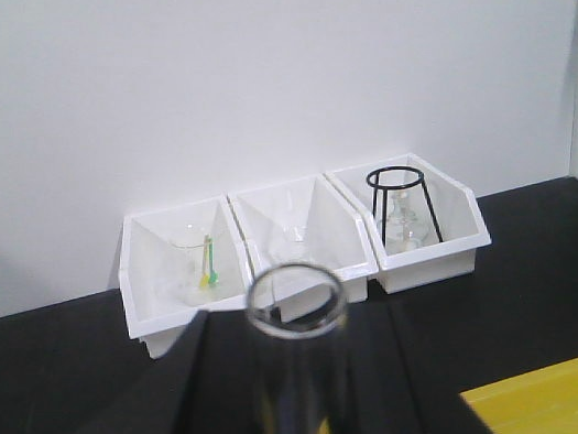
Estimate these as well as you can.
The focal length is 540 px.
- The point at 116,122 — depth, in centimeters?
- 76 centimeters
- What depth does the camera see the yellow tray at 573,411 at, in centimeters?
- 51 centimeters
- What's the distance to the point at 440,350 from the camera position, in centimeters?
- 61 centimeters
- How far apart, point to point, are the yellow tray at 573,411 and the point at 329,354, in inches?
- 20 inches
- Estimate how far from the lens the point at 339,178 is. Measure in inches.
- 33 inches
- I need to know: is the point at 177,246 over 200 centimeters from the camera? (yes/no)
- No
